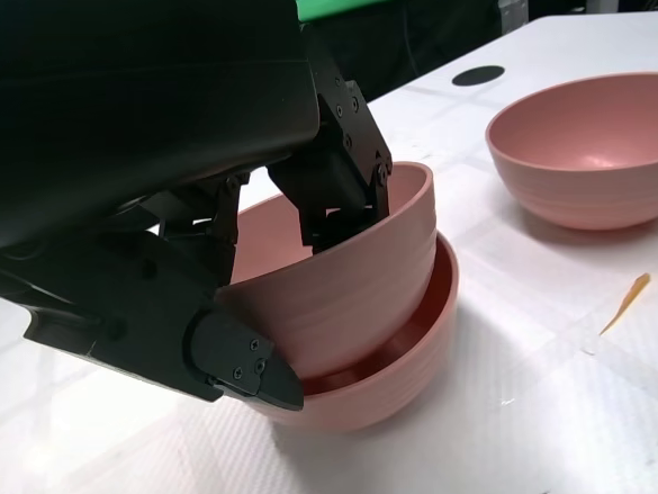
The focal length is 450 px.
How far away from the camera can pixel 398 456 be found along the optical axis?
0.190m

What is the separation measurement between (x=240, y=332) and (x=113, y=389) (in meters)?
0.214

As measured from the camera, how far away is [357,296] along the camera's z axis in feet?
0.430

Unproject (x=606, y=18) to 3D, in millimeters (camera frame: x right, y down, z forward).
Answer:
(348, -287, 559)

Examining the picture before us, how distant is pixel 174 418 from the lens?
0.808ft

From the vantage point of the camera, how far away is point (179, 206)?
133 millimetres

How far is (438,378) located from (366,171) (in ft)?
0.418

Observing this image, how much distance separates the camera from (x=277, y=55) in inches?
3.15

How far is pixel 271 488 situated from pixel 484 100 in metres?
0.424

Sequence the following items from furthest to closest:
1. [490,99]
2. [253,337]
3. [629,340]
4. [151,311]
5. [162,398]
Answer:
[490,99] > [162,398] > [629,340] > [253,337] > [151,311]

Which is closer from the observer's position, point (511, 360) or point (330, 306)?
point (330, 306)

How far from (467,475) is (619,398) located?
70mm

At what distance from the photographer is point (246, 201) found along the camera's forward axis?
440 mm

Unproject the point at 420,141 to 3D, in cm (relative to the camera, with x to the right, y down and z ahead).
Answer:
(8.9, -10.3, 43.6)

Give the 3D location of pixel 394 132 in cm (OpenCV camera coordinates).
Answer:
(6.9, -12.1, 47.3)

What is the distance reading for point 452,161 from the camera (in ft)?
1.264

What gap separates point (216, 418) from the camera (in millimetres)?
237

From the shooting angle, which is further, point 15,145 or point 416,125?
point 416,125

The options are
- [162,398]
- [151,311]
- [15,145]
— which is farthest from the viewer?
[162,398]

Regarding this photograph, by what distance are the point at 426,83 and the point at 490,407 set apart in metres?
0.465

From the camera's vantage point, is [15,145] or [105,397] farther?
[105,397]

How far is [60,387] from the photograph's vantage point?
298mm

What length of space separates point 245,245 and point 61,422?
6.83 inches
